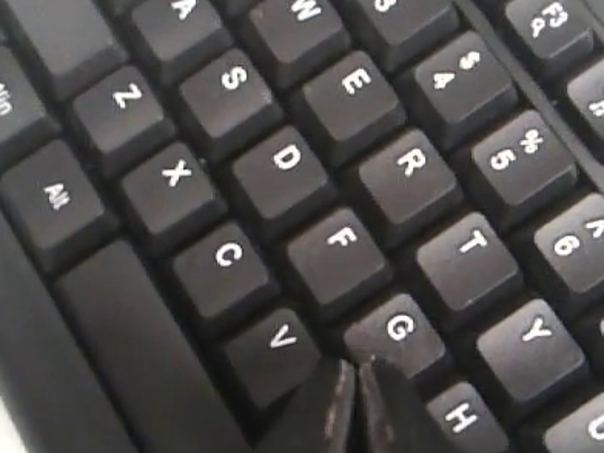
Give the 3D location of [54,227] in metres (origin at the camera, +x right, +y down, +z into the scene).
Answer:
(-0.047, 0.000, 0.148)

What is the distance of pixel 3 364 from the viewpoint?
150mm

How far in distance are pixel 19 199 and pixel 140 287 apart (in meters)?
0.03

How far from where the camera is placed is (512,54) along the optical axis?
14.2 centimetres

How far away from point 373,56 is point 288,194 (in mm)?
32

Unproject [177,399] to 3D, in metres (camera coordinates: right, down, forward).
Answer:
(-0.022, 0.031, 0.138)

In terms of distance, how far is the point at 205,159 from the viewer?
147 mm

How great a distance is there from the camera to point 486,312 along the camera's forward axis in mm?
133

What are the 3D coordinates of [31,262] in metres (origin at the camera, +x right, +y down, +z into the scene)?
(-0.052, 0.007, 0.151)

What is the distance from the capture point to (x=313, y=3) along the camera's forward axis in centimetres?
14.8

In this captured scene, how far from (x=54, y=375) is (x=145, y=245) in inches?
1.17

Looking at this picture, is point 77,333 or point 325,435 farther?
point 77,333

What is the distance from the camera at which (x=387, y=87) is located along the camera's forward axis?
0.14m

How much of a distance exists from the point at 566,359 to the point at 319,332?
4.3 centimetres

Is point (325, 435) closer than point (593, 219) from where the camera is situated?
Yes

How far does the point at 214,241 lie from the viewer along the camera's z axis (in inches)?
5.57

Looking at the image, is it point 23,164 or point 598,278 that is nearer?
point 598,278

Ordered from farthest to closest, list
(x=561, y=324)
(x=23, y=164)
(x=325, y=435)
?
(x=23, y=164)
(x=561, y=324)
(x=325, y=435)

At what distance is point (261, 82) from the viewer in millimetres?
146

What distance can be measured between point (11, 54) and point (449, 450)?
0.388ft

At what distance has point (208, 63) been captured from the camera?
15.0 cm

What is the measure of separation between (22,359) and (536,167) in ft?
0.34

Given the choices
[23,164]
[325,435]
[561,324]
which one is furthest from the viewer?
[23,164]
